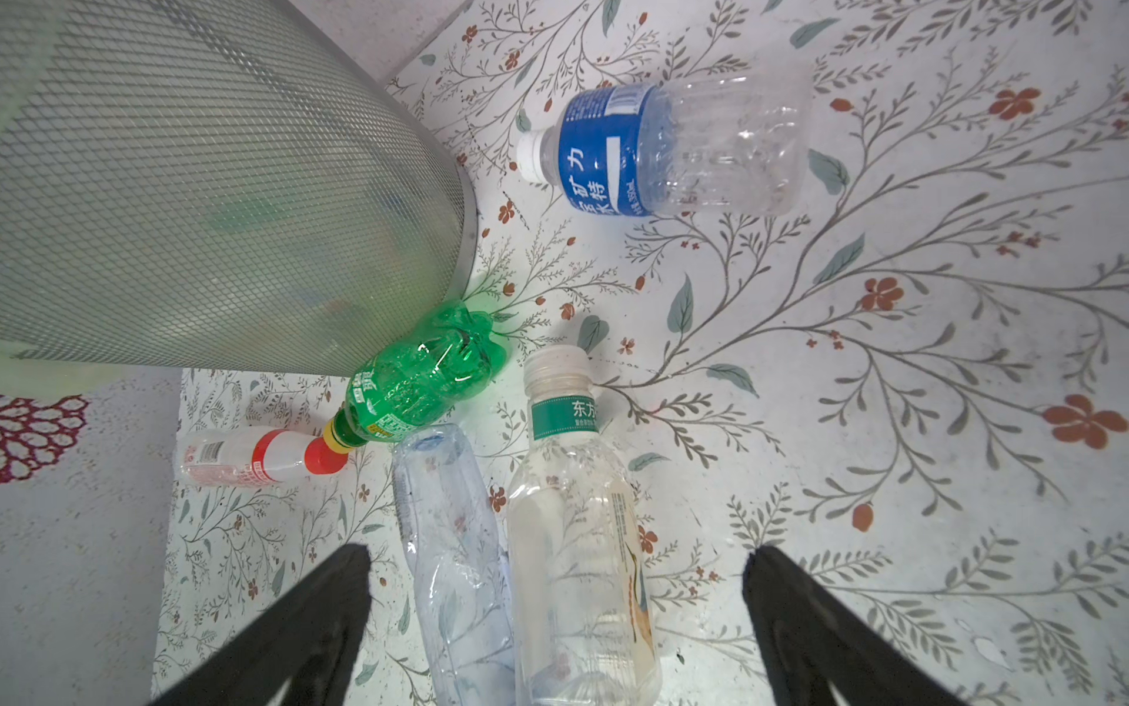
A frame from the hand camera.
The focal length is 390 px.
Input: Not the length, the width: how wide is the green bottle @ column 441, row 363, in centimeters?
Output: 5.8
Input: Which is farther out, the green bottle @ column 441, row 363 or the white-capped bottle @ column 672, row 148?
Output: green bottle
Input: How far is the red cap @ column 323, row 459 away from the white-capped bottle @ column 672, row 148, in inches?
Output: 13.9
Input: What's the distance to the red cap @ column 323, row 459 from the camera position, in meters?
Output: 0.346
